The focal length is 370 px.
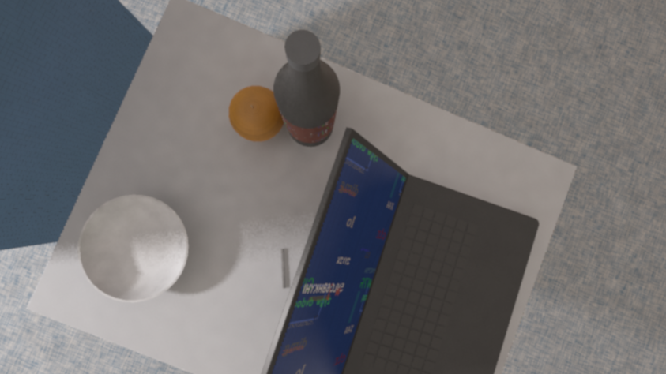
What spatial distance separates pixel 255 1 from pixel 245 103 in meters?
0.90

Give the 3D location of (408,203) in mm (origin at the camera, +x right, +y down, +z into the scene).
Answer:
(122, 27, 600)

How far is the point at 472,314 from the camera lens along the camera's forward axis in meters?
0.60

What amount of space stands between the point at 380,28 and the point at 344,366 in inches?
42.88

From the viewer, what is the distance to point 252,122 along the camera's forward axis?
0.54 meters

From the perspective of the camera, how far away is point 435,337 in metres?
0.59

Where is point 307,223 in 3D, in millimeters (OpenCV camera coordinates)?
(-41, 59, 605)

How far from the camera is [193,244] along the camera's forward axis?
596mm

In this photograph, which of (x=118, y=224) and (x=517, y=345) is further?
(x=517, y=345)

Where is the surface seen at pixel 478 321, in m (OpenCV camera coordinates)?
(0.233, 0.216, 0.596)

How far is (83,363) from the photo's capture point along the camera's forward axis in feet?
3.92

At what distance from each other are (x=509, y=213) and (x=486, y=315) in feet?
0.55

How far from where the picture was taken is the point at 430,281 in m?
0.59

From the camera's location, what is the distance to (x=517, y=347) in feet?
4.10

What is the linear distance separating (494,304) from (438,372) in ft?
0.46

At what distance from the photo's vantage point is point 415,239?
597mm

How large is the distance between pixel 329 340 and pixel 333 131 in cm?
31.7

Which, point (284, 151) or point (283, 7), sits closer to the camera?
point (284, 151)

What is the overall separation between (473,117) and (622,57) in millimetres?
592

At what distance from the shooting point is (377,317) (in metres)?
0.59
